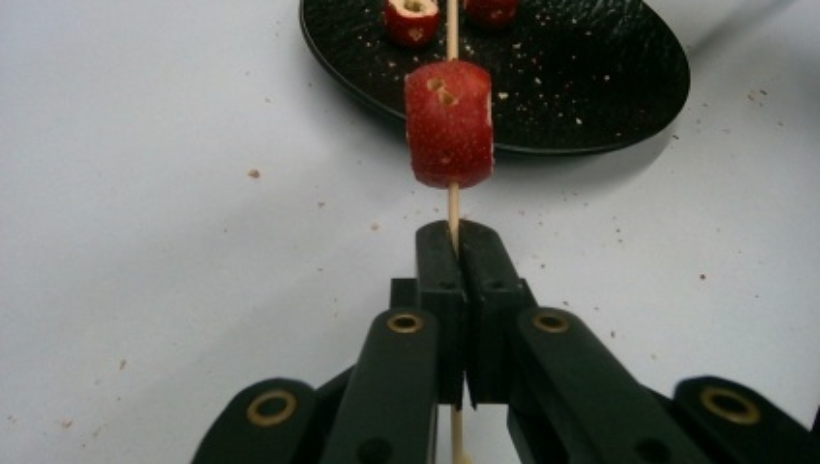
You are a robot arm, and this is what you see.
From this photo, how wide is the red cored fruit chunk at column 447, row 84? Use a full sentence.
The estimated width of the red cored fruit chunk at column 447, row 84 is 17 millimeters.
Say which is more distant from the camera: the rough round black slate plate or the red cored fruit chunk at column 447, row 84. Use a full sentence.
Looking at the rough round black slate plate and the red cored fruit chunk at column 447, row 84, the one further back is the rough round black slate plate.
